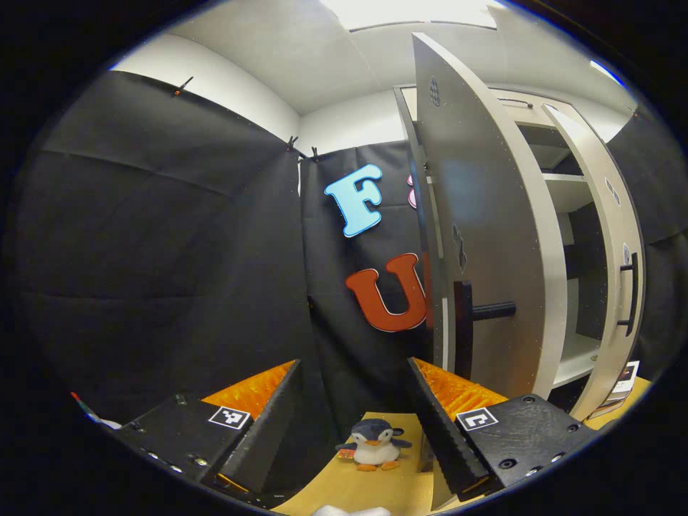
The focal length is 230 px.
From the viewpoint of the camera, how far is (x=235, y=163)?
0.667 m

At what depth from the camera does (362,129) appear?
1383 millimetres

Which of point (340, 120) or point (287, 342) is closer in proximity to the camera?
point (287, 342)

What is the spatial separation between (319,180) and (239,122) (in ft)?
1.618

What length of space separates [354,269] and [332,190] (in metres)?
0.408

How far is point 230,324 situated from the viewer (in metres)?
0.603

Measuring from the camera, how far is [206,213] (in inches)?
22.62

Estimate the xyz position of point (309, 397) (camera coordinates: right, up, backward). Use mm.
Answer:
(-162, -675, -822)

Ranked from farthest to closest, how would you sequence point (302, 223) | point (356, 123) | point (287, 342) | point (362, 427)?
point (356, 123), point (302, 223), point (287, 342), point (362, 427)

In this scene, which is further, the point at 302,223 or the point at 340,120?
the point at 340,120

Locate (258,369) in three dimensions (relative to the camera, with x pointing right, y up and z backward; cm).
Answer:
(-29.1, -41.1, -64.6)

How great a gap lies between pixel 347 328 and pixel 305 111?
1.934 metres

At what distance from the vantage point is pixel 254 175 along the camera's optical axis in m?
0.752

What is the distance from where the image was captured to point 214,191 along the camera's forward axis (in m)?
0.601

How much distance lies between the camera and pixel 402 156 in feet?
3.129

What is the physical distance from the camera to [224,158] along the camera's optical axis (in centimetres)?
62.5

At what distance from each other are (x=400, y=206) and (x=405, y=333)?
62.4cm
